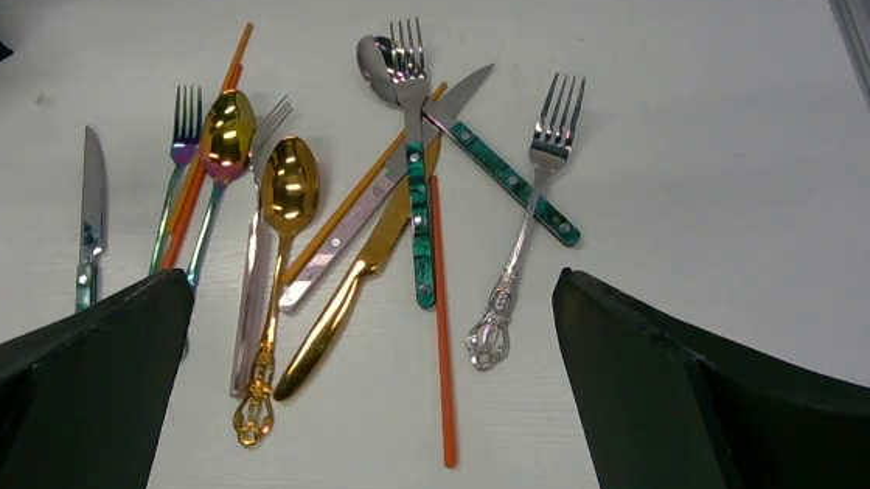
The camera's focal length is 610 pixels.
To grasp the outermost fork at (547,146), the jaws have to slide right.
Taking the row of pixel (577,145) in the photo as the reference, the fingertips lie below it.
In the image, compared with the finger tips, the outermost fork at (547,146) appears higher.
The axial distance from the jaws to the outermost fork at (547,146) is 215 millimetres.
